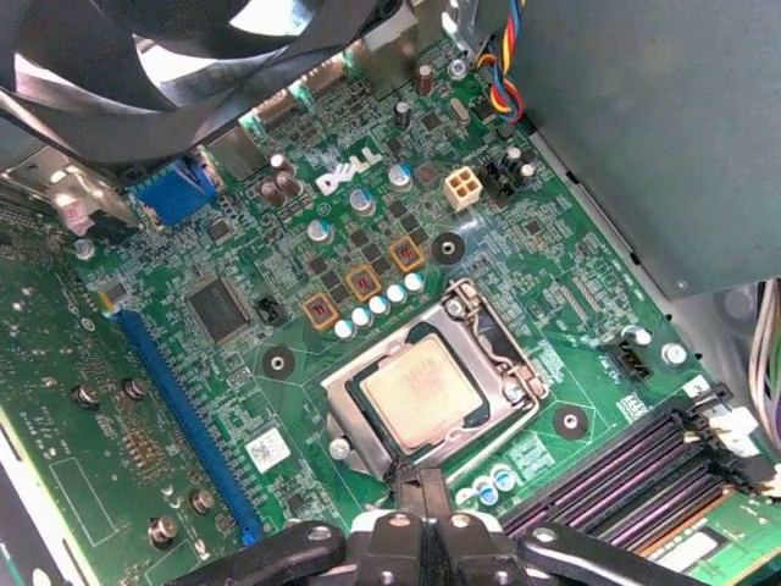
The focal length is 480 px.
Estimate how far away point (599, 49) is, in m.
0.14
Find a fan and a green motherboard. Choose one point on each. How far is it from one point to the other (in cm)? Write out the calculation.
Fan: at (82, 79), depth ≈ 11.0 cm
Green motherboard: at (117, 466), depth ≈ 12.6 cm
Offset in the image plane ≈ 9.5 cm
Depth offset = 12.6 − 11.0 = 1.6 cm
Distance = √(offset in the image plane² + depth offset²) = √(9.5² + 1.6²) = 9.6 cm
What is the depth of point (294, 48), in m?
0.13
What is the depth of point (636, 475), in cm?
16.2
